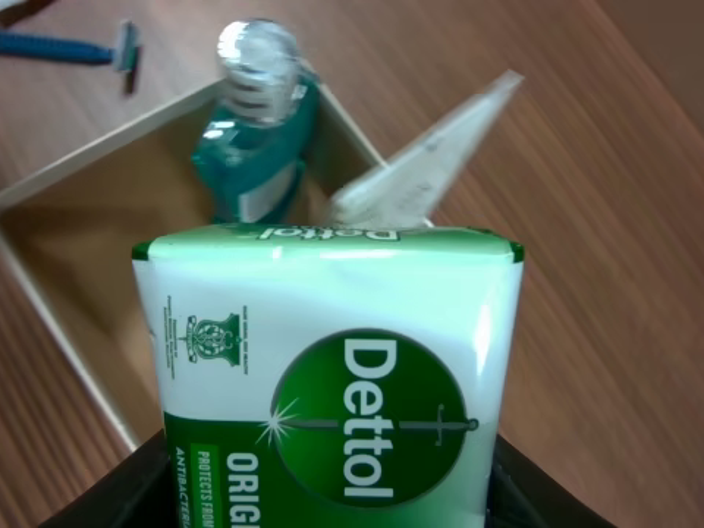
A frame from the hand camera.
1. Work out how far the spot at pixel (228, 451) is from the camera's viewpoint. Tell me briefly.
The estimated depth of the spot at pixel (228, 451) from the camera is 6.9 cm.
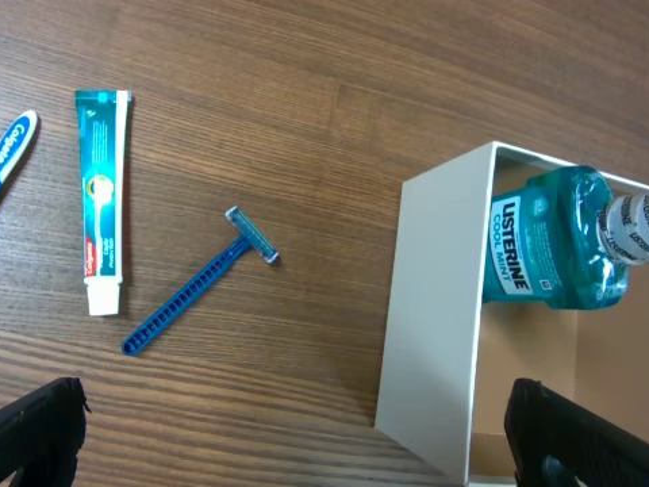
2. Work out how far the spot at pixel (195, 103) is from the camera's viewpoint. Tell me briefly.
The estimated depth of the spot at pixel (195, 103) from the camera is 29.8 cm.
